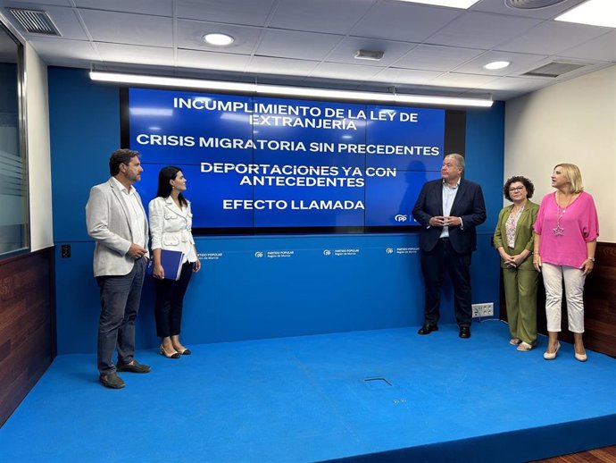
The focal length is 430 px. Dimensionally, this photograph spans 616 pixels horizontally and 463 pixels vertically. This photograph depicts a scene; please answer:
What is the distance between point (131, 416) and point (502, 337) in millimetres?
3301

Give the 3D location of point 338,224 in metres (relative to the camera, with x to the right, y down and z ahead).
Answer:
(0.31, -0.07, 4.36)

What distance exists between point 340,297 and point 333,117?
179 cm

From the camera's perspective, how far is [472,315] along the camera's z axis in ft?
15.2

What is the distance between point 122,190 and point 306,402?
1.87m

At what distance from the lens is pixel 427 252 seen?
4277mm

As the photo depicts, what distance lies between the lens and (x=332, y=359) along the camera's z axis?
3559mm

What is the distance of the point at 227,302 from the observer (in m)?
4.03

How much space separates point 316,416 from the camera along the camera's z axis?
2.57 metres

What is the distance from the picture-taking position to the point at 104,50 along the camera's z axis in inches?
132

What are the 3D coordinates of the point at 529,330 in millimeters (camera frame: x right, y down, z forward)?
(1951, 867, 3811)

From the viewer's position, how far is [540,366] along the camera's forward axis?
340 centimetres

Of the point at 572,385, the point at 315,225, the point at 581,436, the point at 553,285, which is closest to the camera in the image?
the point at 581,436

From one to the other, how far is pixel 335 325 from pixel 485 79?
2.78 meters

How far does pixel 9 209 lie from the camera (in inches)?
105

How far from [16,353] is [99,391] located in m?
0.56

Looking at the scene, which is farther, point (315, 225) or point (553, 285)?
point (315, 225)

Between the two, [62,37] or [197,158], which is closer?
[62,37]

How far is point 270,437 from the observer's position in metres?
2.32

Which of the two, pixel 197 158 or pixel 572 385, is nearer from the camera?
pixel 572 385

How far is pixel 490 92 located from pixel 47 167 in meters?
4.29

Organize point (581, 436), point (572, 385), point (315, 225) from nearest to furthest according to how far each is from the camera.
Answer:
point (581, 436) → point (572, 385) → point (315, 225)

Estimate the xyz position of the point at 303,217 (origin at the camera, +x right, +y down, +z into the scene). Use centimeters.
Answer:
(-5, -14, 427)
